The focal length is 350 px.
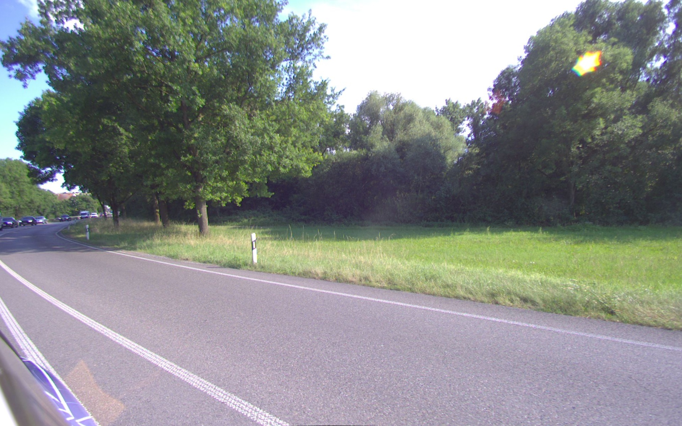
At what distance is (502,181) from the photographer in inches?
1203

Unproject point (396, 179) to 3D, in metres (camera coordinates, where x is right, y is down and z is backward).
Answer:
(6.35, -3.31, -37.30)

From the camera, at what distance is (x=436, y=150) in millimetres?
34763

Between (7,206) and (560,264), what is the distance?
103159 millimetres

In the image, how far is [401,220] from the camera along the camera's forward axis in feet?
111

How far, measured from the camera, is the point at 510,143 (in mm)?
29686

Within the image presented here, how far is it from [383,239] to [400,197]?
13.1m

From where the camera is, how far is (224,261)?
11333 millimetres

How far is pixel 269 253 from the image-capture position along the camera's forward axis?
44.0 feet

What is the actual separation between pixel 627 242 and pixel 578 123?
1120 centimetres

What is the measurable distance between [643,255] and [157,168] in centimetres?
2535

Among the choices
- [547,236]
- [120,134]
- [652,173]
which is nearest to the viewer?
[547,236]

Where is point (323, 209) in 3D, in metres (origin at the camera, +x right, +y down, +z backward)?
(-1.35, -0.21, -40.12)

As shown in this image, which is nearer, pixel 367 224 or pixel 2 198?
pixel 367 224

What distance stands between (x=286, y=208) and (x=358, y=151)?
13501 millimetres

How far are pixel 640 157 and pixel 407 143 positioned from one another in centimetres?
2002

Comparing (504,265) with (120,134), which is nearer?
(504,265)

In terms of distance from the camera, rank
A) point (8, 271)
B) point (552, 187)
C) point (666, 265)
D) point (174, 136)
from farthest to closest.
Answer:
point (552, 187) → point (174, 136) → point (666, 265) → point (8, 271)

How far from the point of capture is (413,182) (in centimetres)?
3526

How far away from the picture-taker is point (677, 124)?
2461 cm

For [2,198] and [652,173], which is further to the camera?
[2,198]

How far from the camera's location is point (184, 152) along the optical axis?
68.8 ft

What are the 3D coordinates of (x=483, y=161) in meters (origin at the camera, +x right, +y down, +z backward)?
(14.03, -4.68, -33.71)
